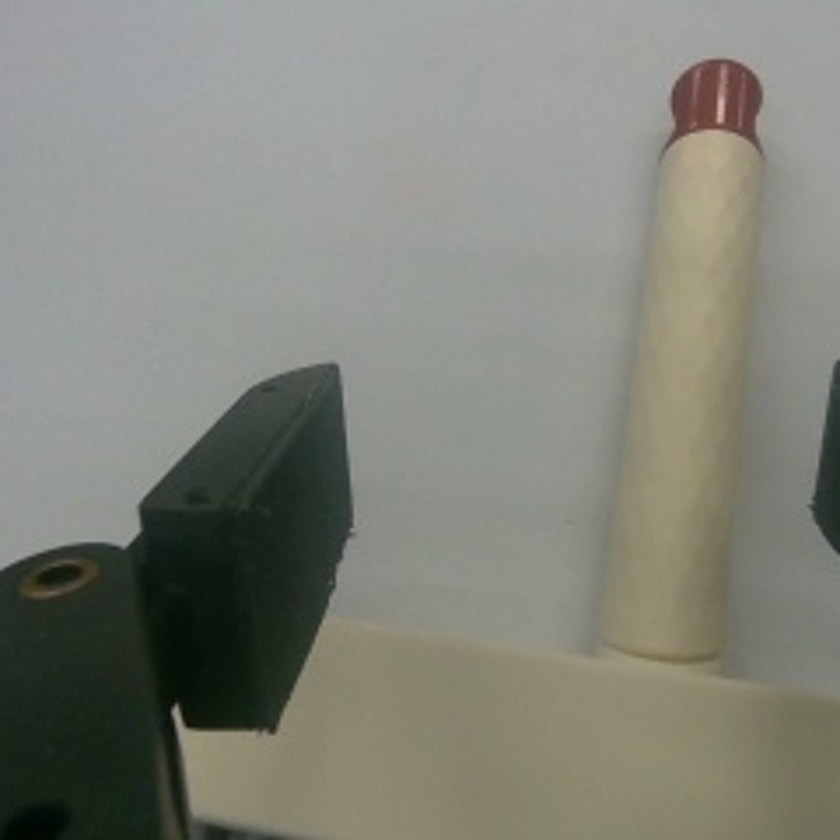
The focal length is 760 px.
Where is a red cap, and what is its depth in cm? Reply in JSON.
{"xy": [712, 99], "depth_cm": 17.9}
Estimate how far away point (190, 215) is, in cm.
19.8
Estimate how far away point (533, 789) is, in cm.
11.6
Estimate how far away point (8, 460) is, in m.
0.162
